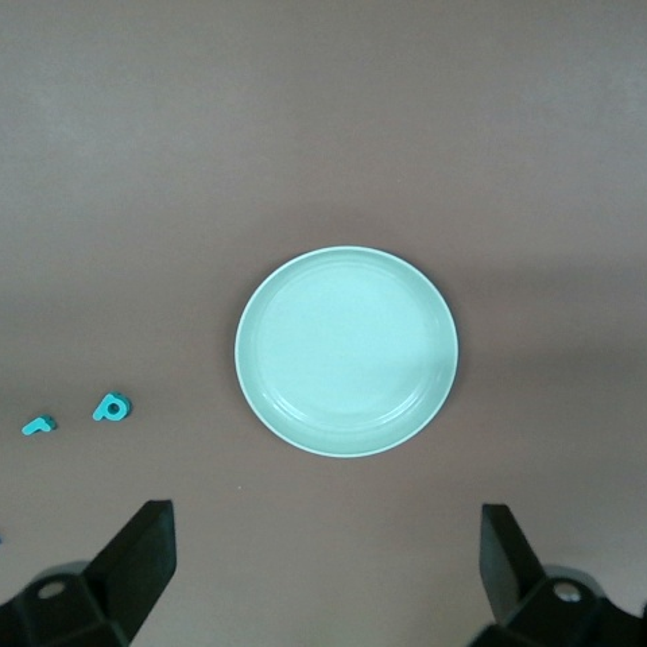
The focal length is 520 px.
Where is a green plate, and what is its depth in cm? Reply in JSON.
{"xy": [347, 351], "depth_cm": 49.1}
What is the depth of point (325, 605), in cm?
57.3
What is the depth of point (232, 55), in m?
0.422
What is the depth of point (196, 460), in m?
0.518
